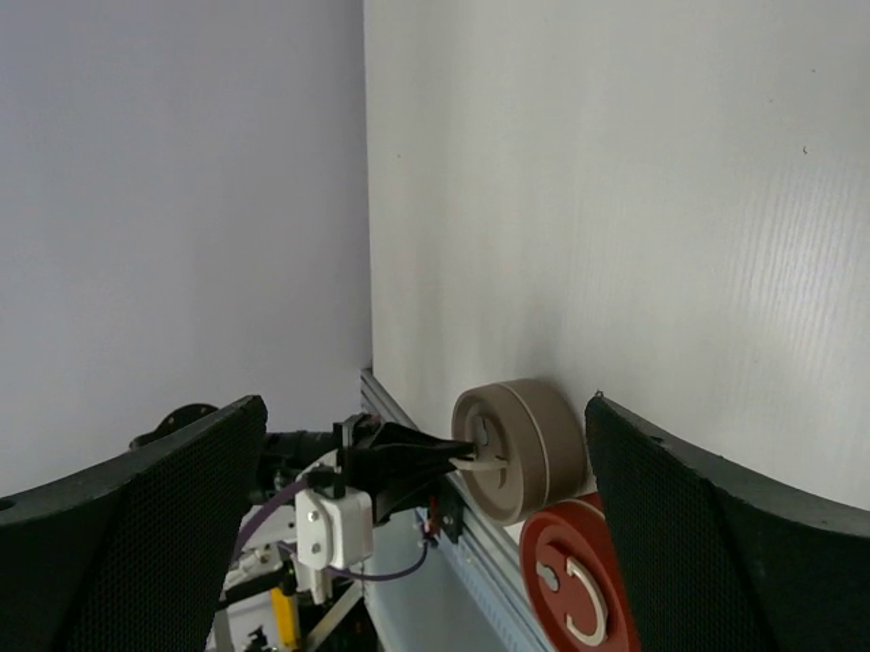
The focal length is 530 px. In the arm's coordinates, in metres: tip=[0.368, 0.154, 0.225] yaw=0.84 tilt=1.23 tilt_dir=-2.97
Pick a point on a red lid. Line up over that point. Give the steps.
Red lid: at (572, 577)
Where the gripper would land: (850, 331)
Offset right in the image ≈ -0.105 m
Offset up in the image ≈ -0.189 m
Image right, in the arm's axes = (cos(yaw), sin(yaw)) = (cos(0.84), sin(0.84)) = (0.667, 0.745)
Image up, in the arm's axes = (-sin(yaw), cos(yaw)) = (-0.745, 0.667)
Move = offset right * image right + offset up * image up = -0.105 * (0.667, 0.745) + (-0.189) * (-0.745, 0.667) = (0.071, -0.204) m
New position = tip + move = (0.368, 0.154) + (0.071, -0.204) = (0.439, -0.050) m
Distance to move = sqrt(0.071^2 + (-0.204)^2) = 0.216 m
Already lined up (within 0.02 m)? 0.216 >= 0.02, so no
